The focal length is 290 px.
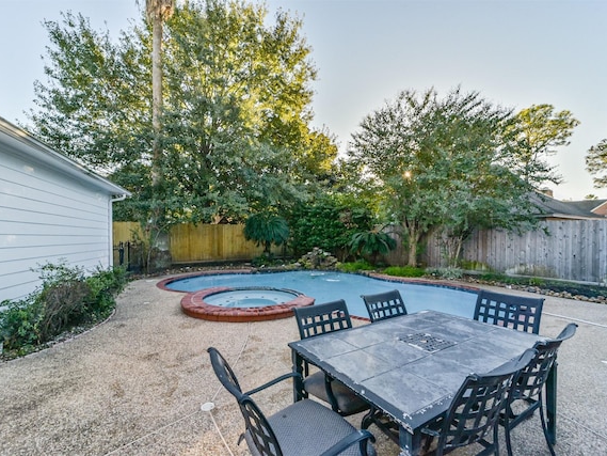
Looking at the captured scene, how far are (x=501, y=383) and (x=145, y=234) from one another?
10.4m

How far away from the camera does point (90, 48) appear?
1016cm

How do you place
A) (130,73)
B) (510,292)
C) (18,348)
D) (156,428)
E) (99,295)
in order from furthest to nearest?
(130,73), (510,292), (99,295), (18,348), (156,428)

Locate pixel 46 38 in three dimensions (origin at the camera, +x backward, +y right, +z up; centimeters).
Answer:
(-986, -901, 662)

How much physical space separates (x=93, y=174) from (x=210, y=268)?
19.8 ft

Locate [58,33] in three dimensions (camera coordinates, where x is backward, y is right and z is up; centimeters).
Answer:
(-986, -860, 680)

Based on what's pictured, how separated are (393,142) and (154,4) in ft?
30.2

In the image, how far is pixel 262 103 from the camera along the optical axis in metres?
12.2

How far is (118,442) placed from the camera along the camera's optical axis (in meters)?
1.94

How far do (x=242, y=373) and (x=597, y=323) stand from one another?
569 centimetres

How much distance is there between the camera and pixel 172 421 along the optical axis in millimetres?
2180

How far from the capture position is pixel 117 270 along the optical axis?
592cm

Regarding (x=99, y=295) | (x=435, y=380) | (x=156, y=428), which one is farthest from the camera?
(x=99, y=295)

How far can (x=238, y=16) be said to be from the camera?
10971 mm

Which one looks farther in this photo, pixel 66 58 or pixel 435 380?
pixel 66 58

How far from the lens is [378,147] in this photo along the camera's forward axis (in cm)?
943

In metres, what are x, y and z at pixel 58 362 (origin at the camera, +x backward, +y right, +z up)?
(-3.14, -2.74, -1.50)

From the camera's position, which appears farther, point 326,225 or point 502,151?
point 326,225

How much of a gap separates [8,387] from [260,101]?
11838 millimetres

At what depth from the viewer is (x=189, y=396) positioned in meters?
2.51

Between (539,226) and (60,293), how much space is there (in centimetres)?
1039

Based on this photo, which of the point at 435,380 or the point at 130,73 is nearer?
the point at 435,380

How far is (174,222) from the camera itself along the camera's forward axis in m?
9.99
